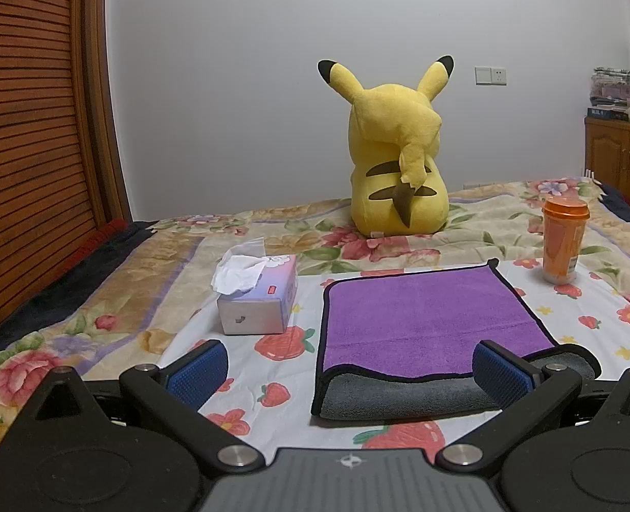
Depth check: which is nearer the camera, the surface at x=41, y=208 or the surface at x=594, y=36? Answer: The surface at x=41, y=208.
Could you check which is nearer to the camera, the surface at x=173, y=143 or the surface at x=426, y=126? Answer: The surface at x=426, y=126.
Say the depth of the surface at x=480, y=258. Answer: About 69.8 centimetres.
